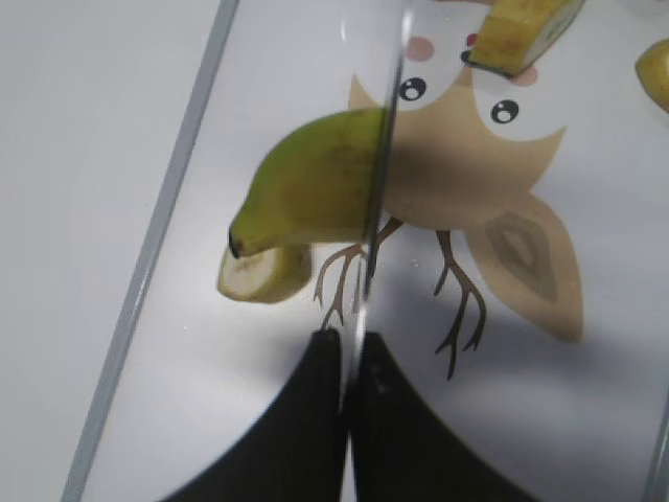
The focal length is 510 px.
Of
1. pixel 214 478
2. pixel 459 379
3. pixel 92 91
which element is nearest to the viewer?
pixel 214 478

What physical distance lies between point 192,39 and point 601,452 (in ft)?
0.773

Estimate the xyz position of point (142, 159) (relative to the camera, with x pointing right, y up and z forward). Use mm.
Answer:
(-84, 33, 222)

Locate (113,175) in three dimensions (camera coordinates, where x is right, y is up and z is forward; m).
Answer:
(-0.097, 0.026, 0.223)

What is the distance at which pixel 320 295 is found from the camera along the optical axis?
211mm

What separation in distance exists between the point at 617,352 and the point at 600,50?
0.392 feet

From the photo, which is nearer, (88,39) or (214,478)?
(214,478)

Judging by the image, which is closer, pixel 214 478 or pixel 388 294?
pixel 214 478

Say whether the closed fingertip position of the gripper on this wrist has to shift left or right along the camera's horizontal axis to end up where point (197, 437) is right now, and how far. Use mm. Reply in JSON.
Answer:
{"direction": "left", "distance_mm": 60}

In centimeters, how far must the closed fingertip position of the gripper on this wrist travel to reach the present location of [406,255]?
9.6

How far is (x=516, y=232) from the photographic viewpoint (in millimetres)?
206

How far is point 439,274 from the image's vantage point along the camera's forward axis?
207 millimetres

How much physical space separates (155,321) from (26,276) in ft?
0.203

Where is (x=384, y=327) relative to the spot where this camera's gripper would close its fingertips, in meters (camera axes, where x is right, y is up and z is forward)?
(0.017, -0.005, 0.088)

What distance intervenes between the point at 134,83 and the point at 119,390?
0.131 meters

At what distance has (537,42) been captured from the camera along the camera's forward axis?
0.188 m

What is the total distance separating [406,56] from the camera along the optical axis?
212 mm

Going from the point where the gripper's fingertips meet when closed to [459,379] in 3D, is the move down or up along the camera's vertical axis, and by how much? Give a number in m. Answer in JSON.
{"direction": "down", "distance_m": 0.025}

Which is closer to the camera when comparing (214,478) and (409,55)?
(214,478)

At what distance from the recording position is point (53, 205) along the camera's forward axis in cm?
22.5

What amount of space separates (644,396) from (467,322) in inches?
2.82

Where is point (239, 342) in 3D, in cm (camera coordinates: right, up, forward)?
(-4.0, -4.4, 21.3)

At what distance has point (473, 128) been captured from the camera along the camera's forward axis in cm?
20.9

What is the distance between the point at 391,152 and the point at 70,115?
0.141m

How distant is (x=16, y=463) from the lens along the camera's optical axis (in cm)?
22.1

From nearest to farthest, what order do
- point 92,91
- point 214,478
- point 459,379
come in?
point 214,478 → point 459,379 → point 92,91

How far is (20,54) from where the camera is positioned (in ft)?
0.753
